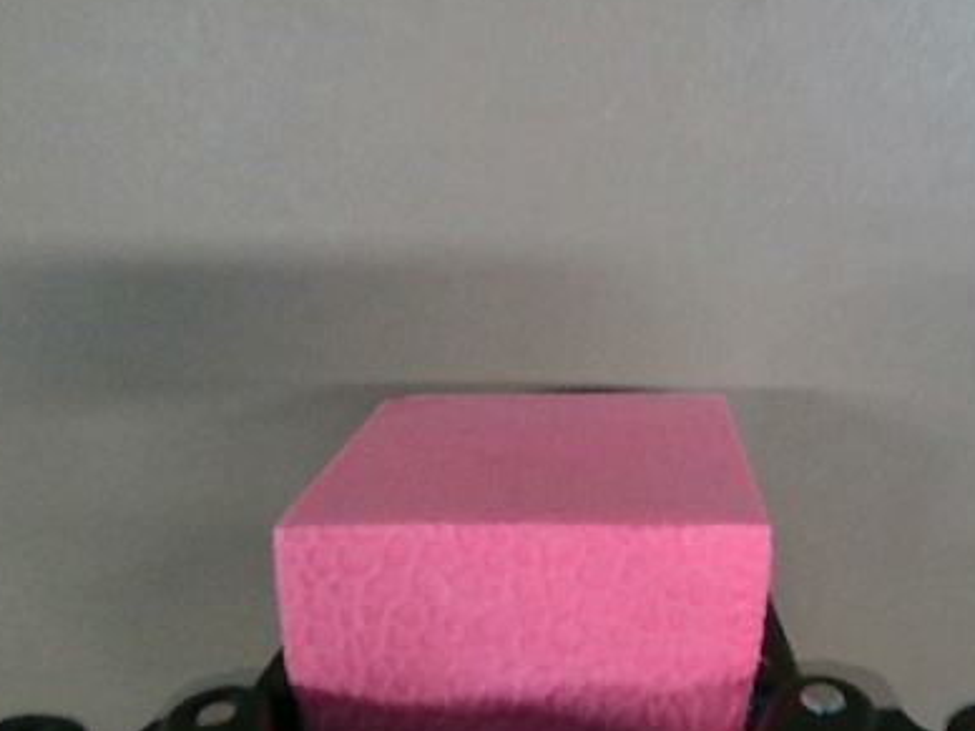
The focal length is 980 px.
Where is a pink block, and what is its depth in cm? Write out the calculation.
Pixel: (523, 576)
Opposite edges: (282, 620), (762, 620)
Apparent span = 762 - 282 = 480 px
Real span ≈ 5.8 cm
Distance from the camera = focal length * real span / apparent span = 980 * 5.8 / 480 = 11.8 cm
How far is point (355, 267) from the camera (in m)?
0.204
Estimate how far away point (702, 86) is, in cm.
19.8
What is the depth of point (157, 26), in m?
0.203
